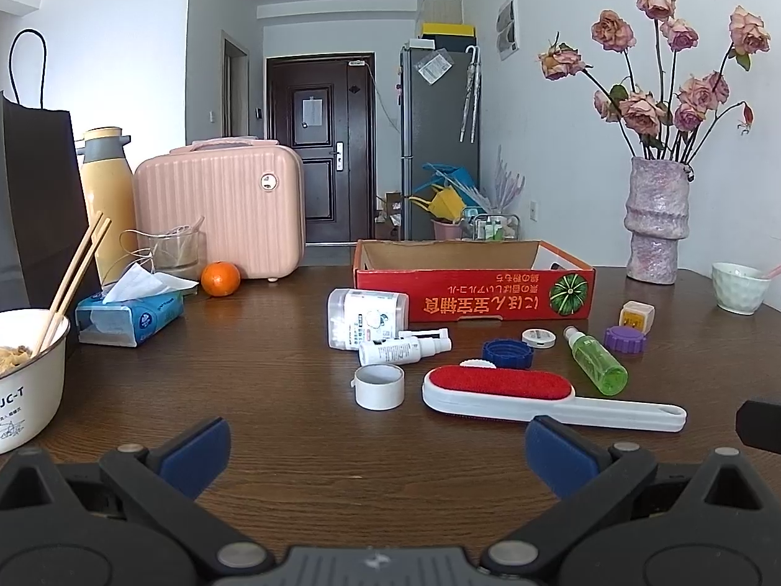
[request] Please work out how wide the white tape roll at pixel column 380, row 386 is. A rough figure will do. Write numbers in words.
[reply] four centimetres
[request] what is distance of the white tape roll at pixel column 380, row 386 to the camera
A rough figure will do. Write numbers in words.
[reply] thirty-nine centimetres
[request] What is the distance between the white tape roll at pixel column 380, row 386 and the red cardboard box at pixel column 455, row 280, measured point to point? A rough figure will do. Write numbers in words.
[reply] twenty-four centimetres
